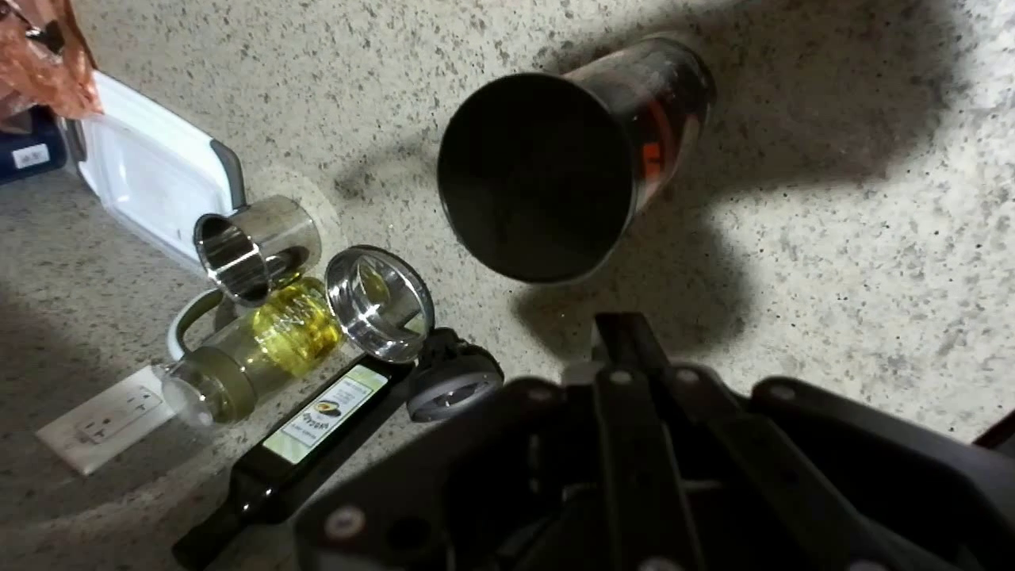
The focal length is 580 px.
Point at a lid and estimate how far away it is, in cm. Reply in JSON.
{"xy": [378, 294], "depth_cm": 61.4}
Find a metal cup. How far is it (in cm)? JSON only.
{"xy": [258, 244], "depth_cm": 58.2}
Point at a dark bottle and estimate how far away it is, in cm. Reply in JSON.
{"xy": [283, 469], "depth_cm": 50.9}
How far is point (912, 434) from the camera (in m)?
0.106
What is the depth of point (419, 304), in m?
0.597
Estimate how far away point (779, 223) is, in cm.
39.5
